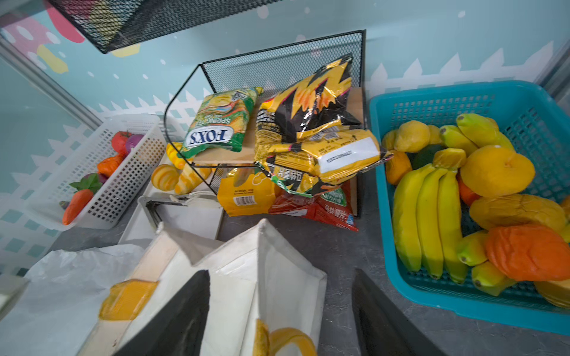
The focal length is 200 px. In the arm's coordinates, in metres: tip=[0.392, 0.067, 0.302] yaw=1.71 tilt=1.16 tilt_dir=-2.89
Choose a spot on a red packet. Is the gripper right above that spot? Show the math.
Red packet: at (315, 210)
Where the gripper would land: (323, 325)
Offset right in the picture ~ 0.011 m, after correcting for the viewing angle (in raw pixels, the point is left of the landing spot)
Offset up in the picture ~ 0.165 m
Picture right, in the arm's axes = (cos(yaw), sin(yaw)) = (cos(1.71), sin(1.71)) = (-0.139, 0.990)
Picture up, in the arm's axes = (-sin(yaw), cos(yaw)) = (-0.990, -0.139)
Move = offset right * picture right + offset up * picture up = 0.011 * (-0.139, 0.990) + 0.165 * (-0.990, -0.139) = (-0.165, -0.012) m
New position = tip + move = (0.392, 0.067) + (-0.165, -0.012) = (0.227, 0.055) m
Distance to move = sqrt((-0.165)**2 + (-0.012)**2) = 0.165 m
Lined up (within 0.02 m)? 0.165 >= 0.02, so no
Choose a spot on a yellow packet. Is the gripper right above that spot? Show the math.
Yellow packet: at (243, 194)
Where the gripper would land: (323, 325)
Offset right in the picture ~ -0.122 m
Offset up in the picture ~ 0.195 m
Picture right, in the arm's axes = (cos(yaw), sin(yaw)) = (cos(1.71), sin(1.71)) = (-0.139, 0.990)
Picture up, in the arm's axes = (-sin(yaw), cos(yaw)) = (-0.990, -0.139)
Move = offset right * picture right + offset up * picture up = -0.122 * (-0.139, 0.990) + 0.195 * (-0.990, -0.139) = (-0.176, -0.148) m
New position = tip + move = (0.392, 0.067) + (-0.176, -0.148) = (0.216, -0.081) m
Distance to move = sqrt((-0.176)**2 + (-0.148)**2) = 0.230 m
Lined up (within 0.02 m)? 0.230 >= 0.02, so no
